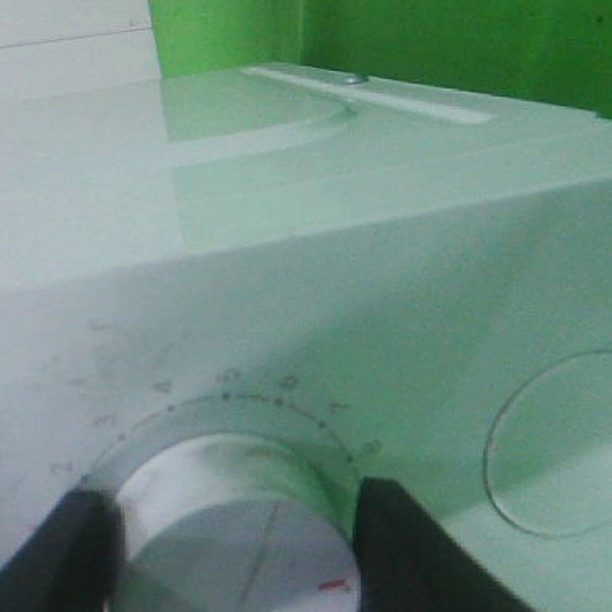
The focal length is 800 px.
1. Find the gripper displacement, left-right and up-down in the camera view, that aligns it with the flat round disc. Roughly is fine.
That's 0.06 m right and 0.01 m up.
